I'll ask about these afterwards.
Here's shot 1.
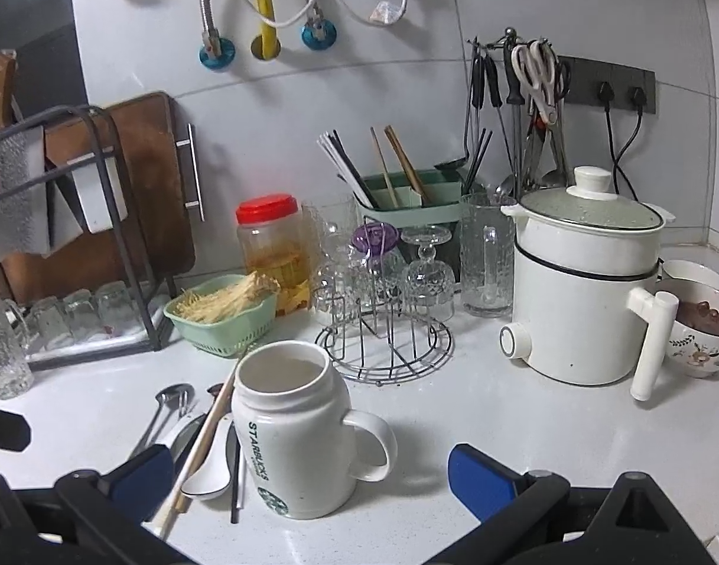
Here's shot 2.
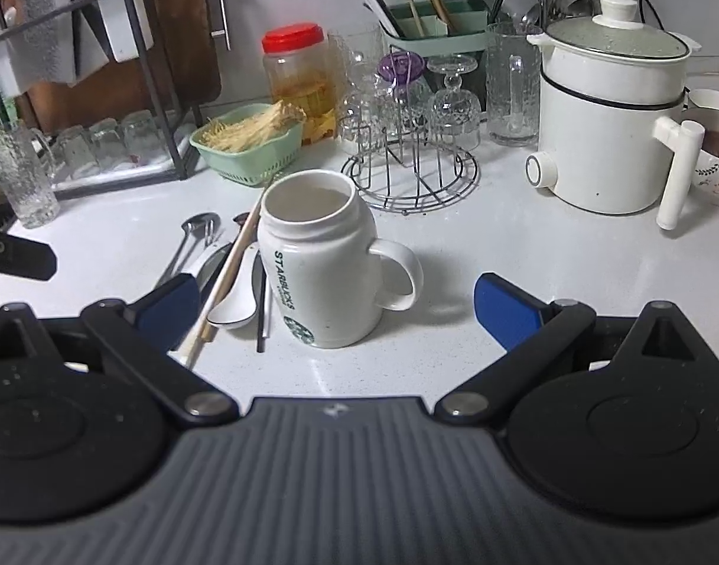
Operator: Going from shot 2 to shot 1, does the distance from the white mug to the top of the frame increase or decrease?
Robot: increase
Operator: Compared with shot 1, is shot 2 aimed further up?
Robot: no
